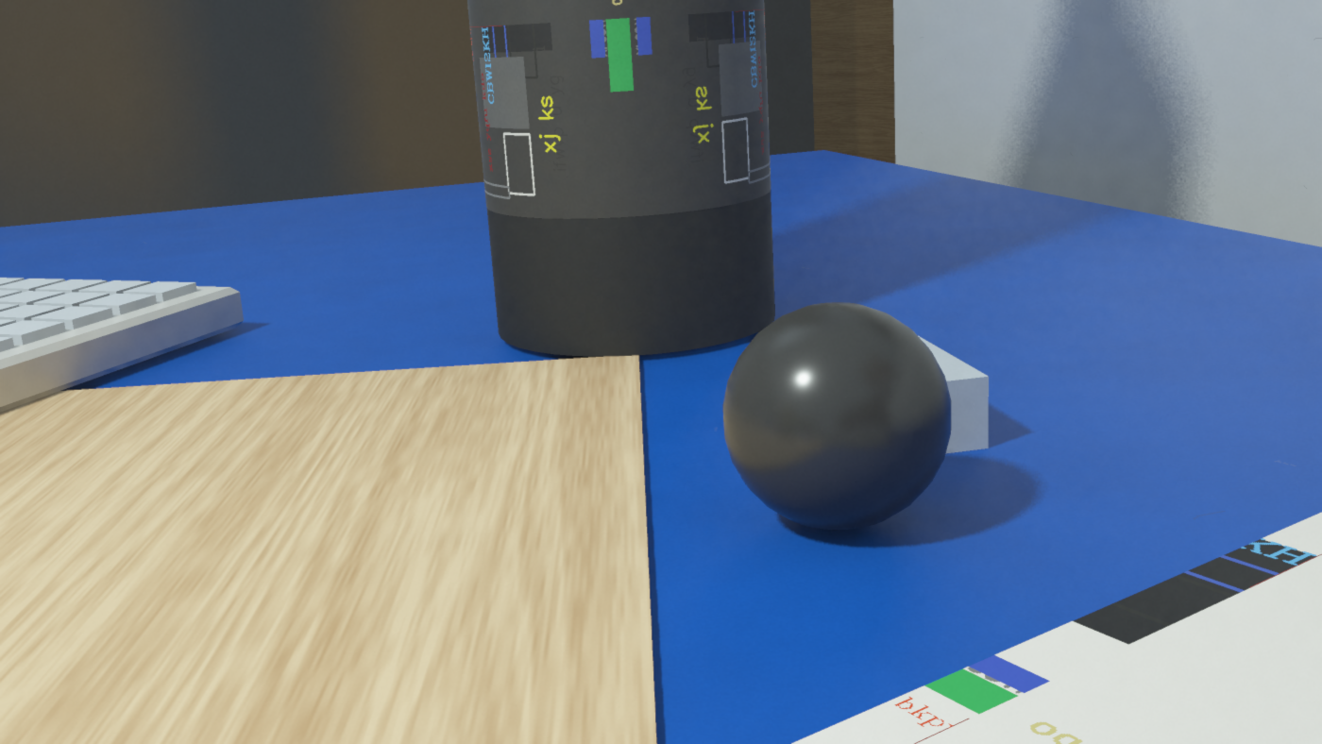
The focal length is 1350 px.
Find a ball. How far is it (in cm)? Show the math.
Pixel: (837, 415)
Edge pixels: (723, 415), (951, 415)
Apparent size = 951 - 723 = 228 px
True size ≈ 4.1 cm
Distance = focal length × true size / apparent size = 1350 × 4.1 / 228 = 24.3 cm
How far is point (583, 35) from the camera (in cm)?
36.3
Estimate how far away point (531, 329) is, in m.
0.396
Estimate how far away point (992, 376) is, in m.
0.351
